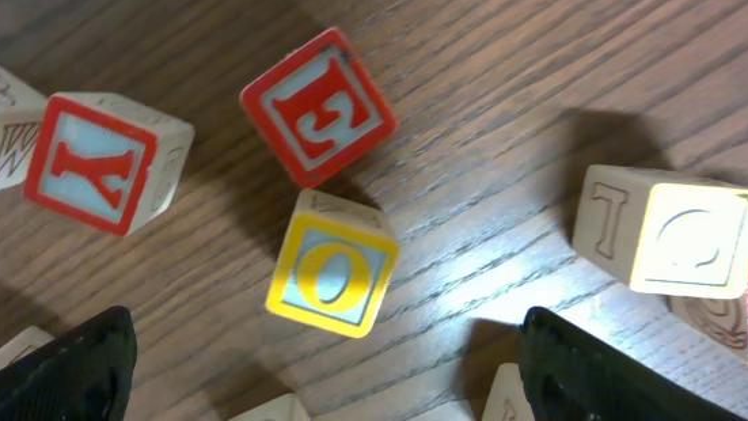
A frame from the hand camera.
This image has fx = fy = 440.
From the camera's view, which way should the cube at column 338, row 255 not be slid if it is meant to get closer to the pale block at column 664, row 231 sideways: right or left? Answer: Left.
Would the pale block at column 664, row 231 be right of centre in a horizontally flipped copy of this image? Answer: No.
